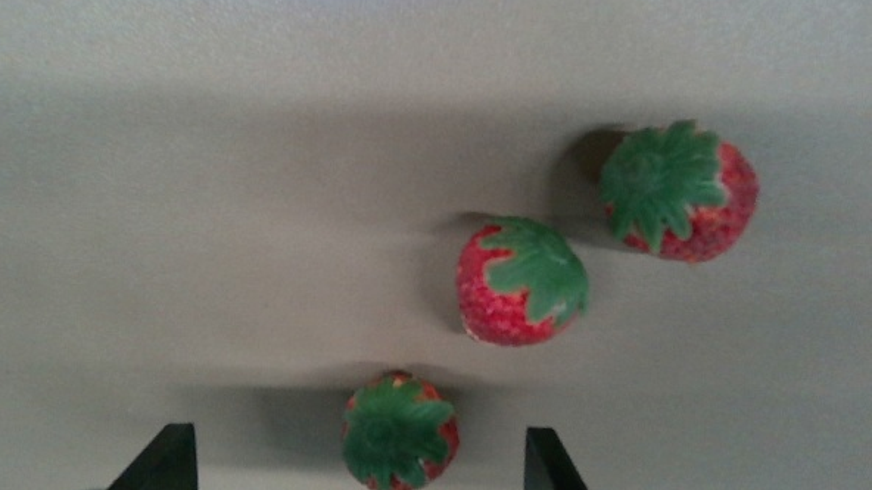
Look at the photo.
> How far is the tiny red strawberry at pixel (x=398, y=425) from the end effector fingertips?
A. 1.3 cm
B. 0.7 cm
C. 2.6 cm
C. 2.6 cm
